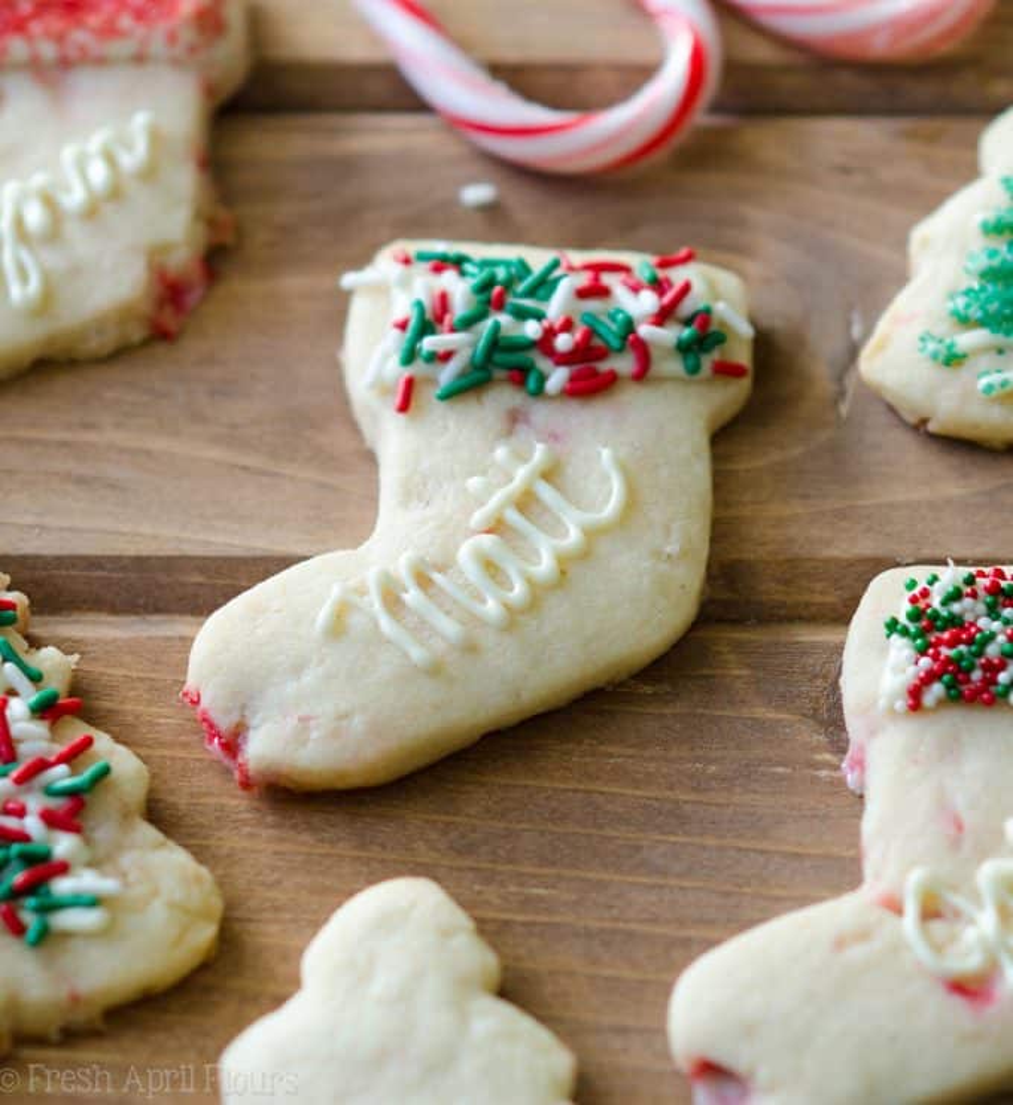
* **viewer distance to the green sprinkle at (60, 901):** 0.268 m
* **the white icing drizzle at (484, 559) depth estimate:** 0.292 m
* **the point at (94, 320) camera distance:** 0.321 m
